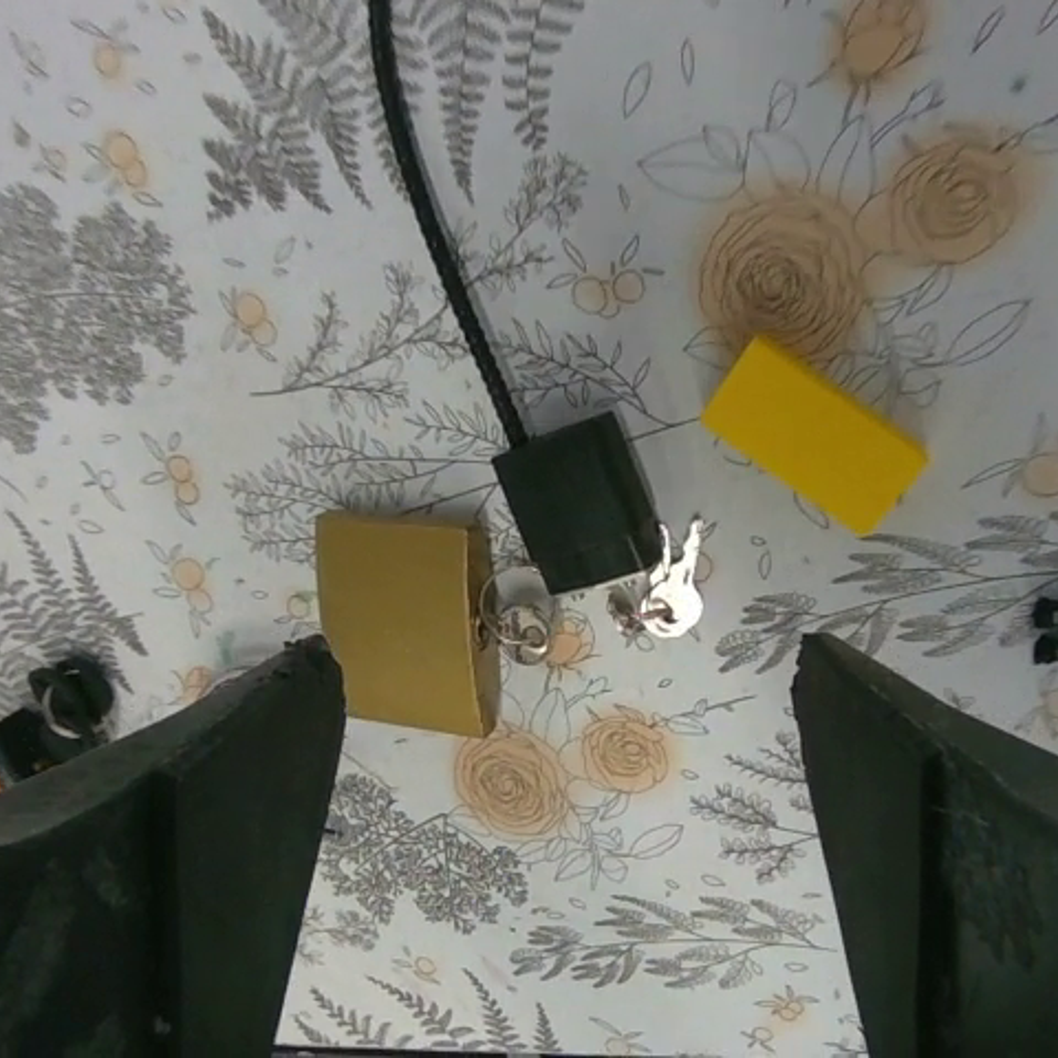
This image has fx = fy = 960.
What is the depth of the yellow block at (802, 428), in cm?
22.5
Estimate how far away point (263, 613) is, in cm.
31.4
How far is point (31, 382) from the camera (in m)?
0.32
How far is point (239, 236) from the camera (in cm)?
27.3
